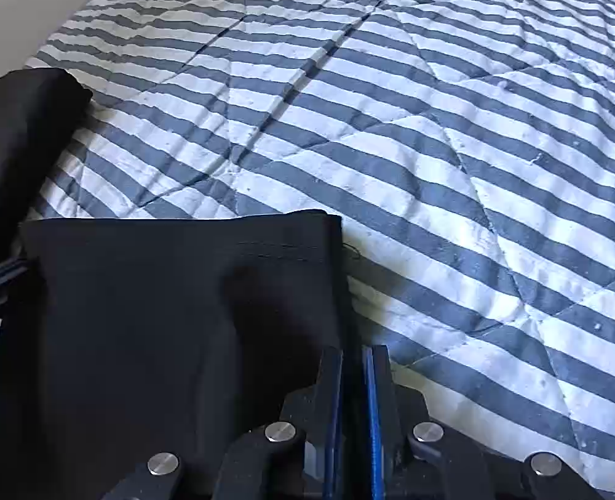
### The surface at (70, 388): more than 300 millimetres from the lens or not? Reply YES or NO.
NO

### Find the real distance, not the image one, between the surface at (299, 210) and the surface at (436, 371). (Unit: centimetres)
8.0 centimetres

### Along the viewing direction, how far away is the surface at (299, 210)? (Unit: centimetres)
14.7 centimetres

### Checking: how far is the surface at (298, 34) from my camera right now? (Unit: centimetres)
22.2 centimetres

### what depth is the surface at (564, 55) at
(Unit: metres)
0.174 metres

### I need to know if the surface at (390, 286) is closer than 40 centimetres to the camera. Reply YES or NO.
YES

